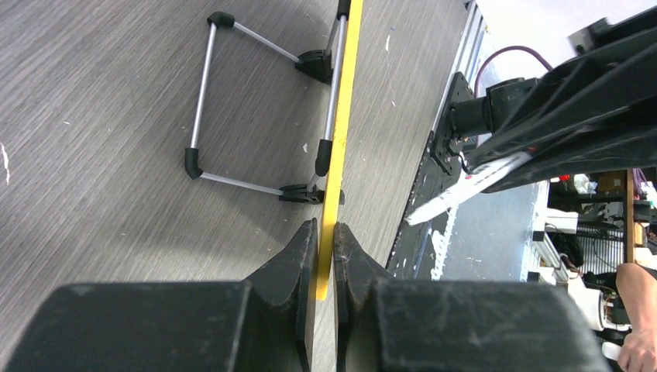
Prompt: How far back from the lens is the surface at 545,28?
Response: 70.0cm

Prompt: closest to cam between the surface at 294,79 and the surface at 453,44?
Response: the surface at 294,79

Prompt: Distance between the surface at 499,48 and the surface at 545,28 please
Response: 9.9cm

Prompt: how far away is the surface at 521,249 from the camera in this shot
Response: 79.9cm

